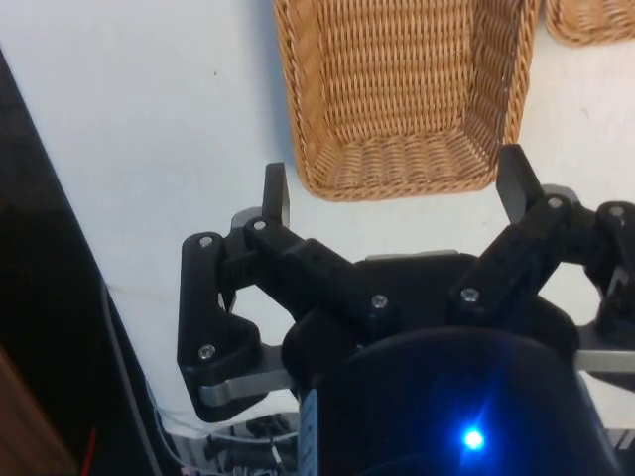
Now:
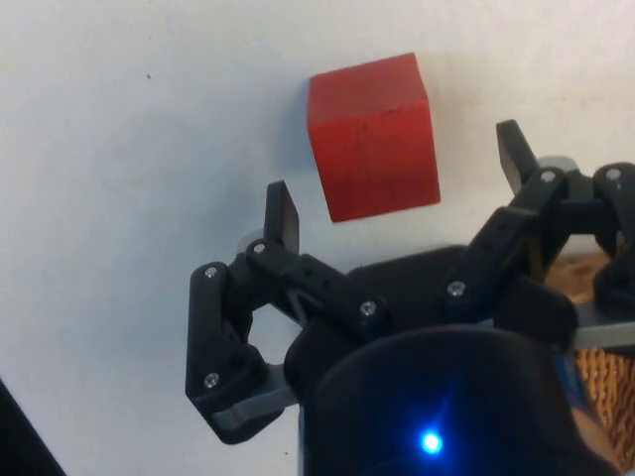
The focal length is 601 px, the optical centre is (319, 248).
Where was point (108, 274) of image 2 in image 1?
out of view
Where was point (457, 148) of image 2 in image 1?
out of view
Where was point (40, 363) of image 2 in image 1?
out of view
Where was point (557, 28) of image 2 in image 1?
out of view
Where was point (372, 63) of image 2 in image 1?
out of view
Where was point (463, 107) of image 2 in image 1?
out of view
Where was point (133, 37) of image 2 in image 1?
out of view
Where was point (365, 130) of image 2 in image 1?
out of view
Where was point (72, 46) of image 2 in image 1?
out of view
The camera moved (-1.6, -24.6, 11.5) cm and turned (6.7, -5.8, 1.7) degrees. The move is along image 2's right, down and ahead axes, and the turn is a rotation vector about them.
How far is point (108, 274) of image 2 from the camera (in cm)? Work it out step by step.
In image 1: out of view, so can't triangulate
Depth: about 35.5 cm
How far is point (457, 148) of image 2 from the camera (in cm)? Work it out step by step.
In image 1: out of view, so can't triangulate
Depth: about 30.1 cm
